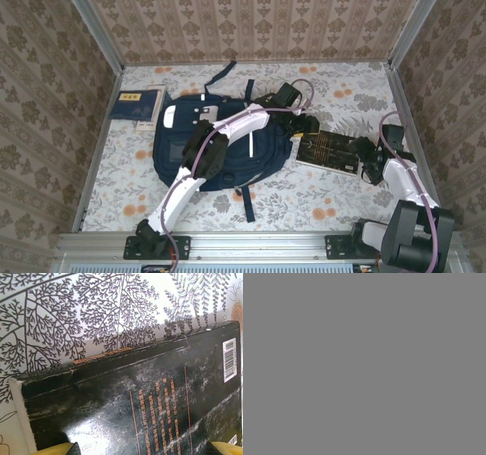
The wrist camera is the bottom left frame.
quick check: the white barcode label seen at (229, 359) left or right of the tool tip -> Right.
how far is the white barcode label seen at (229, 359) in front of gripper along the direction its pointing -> Roughly 12.1 centimeters.
